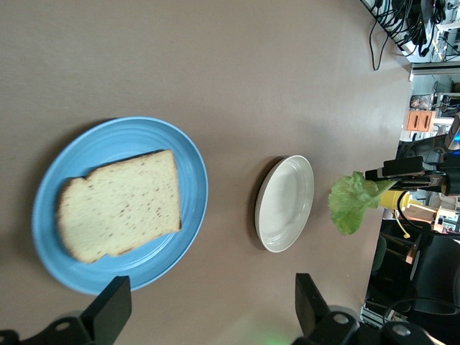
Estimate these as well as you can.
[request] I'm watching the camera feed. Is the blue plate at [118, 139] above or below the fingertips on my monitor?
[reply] Above
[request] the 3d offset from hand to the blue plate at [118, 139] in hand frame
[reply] 0.110 metres left, then 0.088 metres up, then 0.138 metres forward
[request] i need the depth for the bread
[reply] ~0.294 metres
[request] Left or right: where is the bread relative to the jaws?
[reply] Left
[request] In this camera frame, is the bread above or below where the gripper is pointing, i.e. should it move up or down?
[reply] Up
